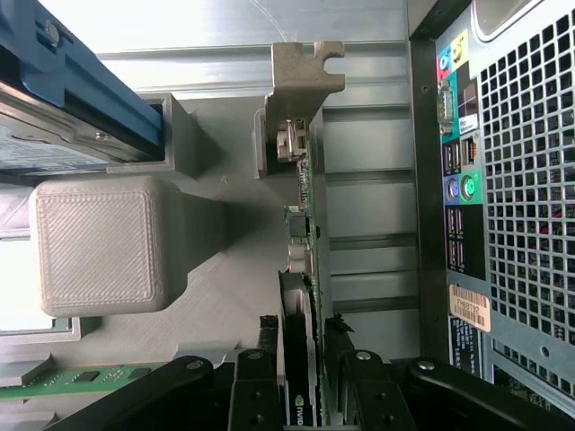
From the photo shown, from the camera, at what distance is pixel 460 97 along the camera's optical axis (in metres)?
0.18

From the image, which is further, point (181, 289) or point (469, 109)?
point (469, 109)

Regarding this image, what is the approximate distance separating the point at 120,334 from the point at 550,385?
215 mm

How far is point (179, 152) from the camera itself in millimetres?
177

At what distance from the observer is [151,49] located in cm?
21.5

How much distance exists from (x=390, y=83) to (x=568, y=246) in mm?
140

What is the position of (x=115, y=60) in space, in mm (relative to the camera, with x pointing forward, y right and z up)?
(214, -105, 97)

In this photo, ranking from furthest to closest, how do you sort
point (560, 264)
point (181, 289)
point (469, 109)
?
point (469, 109)
point (560, 264)
point (181, 289)

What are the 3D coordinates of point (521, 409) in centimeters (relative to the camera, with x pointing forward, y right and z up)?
(7.8, 5.2, -4.2)

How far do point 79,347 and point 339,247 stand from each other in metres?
0.17

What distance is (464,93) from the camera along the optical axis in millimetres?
176

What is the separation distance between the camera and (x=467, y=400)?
0.08 metres

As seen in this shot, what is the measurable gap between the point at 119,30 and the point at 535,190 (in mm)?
237

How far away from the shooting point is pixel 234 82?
0.709ft

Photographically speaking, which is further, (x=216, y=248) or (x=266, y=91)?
(x=266, y=91)

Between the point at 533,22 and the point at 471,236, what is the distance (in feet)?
0.31

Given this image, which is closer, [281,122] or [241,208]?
[281,122]

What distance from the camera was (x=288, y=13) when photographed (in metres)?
0.22

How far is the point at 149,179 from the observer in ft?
0.24

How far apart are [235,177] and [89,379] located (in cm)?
14.0

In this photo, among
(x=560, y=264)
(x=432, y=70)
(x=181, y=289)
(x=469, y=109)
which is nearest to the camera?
(x=181, y=289)

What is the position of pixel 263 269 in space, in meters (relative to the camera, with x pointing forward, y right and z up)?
(0.214, -0.014, -0.030)

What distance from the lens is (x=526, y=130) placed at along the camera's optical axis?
5.32 inches
